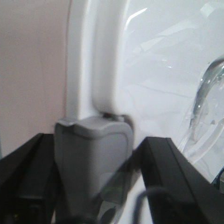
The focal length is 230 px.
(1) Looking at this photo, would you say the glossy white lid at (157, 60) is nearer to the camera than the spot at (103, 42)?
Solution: no
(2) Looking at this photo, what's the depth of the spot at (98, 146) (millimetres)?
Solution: ~88 millimetres
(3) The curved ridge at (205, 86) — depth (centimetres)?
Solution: ~17.1 centimetres
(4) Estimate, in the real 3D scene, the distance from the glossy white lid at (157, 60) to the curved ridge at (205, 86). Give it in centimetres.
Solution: ~7.6 centimetres
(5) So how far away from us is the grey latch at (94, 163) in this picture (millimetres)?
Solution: ~91 millimetres
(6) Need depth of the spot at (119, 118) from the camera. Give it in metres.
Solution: ~0.099 metres
